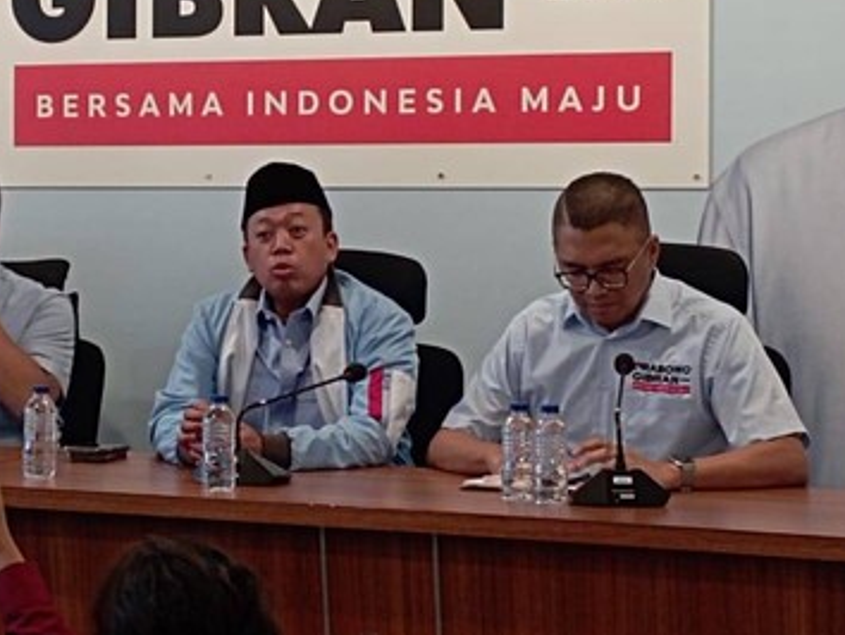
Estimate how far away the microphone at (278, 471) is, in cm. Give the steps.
Edges: (354, 363), (261, 486)
Real size parallel to the image plane ≈ 27.1 cm
Size in the image = √((354 - 261)² + (486 - 363)²) = 154 px
Focal length ≈ 2110 px
Distance = focal length · real size / size in the image = 2110 · 27.1 / 154 = 371.3 cm
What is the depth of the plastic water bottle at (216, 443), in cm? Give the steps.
Edges: (216, 403), (218, 493)
Real size parallel to the image plane ≈ 16.1 cm
Size in the image = √((218 - 216)² + (493 - 403)²) = 90 px
Distance = focal length · real size / size in the image = 2110 · 16.1 / 90 = 377.5 cm
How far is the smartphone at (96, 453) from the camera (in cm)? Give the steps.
Edges: (64, 453), (129, 451)
Real size parallel to the image plane ≈ 12.8 cm
Size in the image = √((129 - 64)² + (453 - 451)²) = 65 px
Distance = focal length · real size / size in the image = 2110 · 12.8 / 65 = 415.5 cm
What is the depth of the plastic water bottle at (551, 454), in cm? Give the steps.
Edges: (549, 404), (552, 504)
Real size parallel to the image plane ≈ 17.0 cm
Size in the image = √((552 - 549)² + (504 - 404)²) = 100 px
Distance = focal length · real size / size in the image = 2110 · 17.0 / 100 = 358.7 cm
